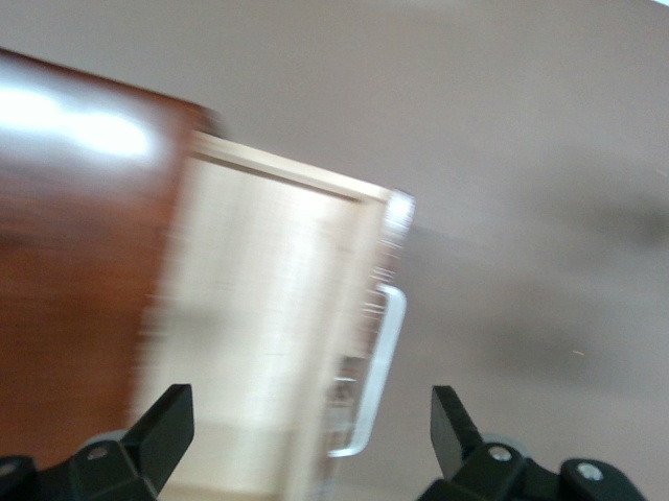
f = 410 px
How far laterally do the gripper fingers have to travel to be aligned with the handle in cm? Roughly is fine. Reply in plain English.

Best guess: 8 cm right.

How far ahead of the fingertips is the handle, measured along the gripper's pointing direction in cm? Roughly is fine. Reply in plain English.

35 cm more.

